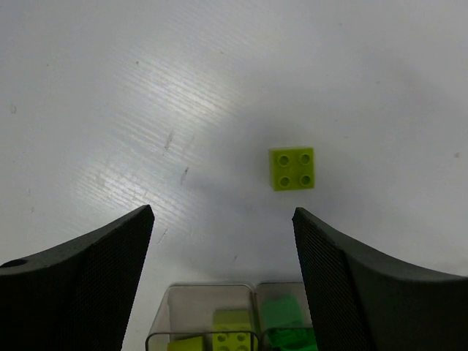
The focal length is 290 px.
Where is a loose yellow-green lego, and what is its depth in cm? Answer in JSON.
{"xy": [292, 168], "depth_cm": 21.1}
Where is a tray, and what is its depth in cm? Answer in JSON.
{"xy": [191, 308], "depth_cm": 25.3}
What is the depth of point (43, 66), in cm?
21.7
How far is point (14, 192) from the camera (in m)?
0.23
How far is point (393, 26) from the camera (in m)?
0.21
